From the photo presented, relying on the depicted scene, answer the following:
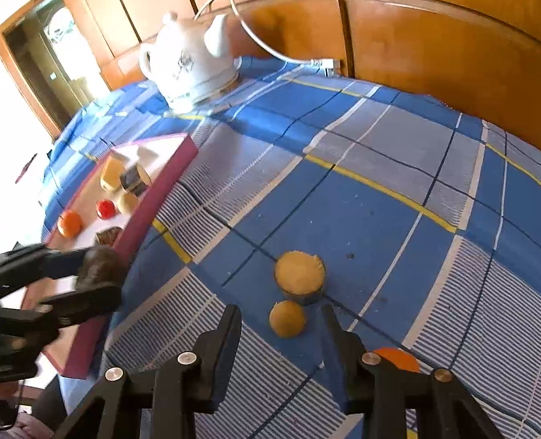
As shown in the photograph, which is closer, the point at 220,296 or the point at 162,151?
the point at 220,296

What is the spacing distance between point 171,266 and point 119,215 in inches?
5.15

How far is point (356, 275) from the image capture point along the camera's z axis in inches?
6.67

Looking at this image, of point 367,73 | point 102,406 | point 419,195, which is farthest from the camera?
point 367,73

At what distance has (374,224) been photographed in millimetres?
190

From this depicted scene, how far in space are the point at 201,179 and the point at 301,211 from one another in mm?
113

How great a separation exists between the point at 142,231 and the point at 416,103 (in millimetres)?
376

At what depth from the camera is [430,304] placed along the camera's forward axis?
0.464ft

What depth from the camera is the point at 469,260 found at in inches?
5.85

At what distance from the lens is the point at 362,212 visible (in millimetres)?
199

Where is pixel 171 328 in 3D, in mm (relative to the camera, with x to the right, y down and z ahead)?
(-80, 84, 171)

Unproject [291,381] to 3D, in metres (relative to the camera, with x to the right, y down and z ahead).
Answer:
(0.013, 0.103, 0.134)

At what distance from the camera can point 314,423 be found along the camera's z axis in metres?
0.113

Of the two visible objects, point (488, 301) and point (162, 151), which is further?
point (162, 151)

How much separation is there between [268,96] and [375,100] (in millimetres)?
155

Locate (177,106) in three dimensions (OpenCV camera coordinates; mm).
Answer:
(-173, -214, 410)

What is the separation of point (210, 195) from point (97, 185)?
232 mm

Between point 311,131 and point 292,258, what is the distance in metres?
0.174

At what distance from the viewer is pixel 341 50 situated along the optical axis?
34.7 cm

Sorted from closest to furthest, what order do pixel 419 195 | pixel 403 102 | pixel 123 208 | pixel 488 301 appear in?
pixel 488 301 → pixel 419 195 → pixel 123 208 → pixel 403 102

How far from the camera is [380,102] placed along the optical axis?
29.2 centimetres

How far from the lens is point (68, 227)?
25.9 cm

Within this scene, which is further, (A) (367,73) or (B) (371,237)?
(A) (367,73)
